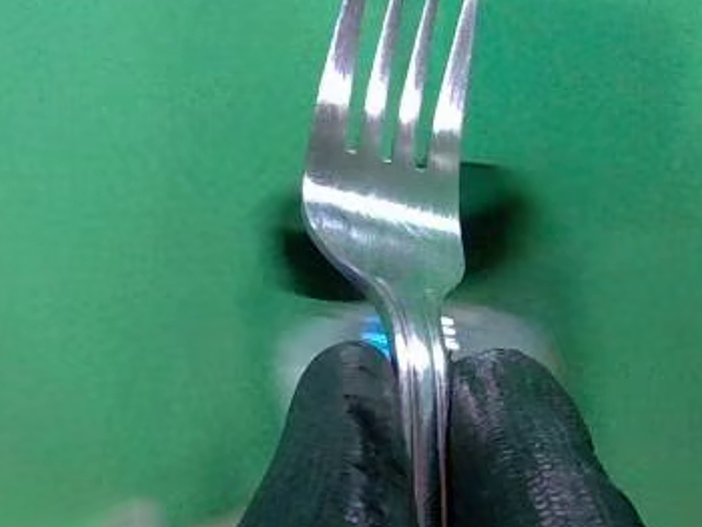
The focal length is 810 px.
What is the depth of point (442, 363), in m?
0.09
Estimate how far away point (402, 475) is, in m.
0.07
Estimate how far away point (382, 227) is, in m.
0.11
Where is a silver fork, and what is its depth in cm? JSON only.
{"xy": [384, 215], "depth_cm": 11.3}
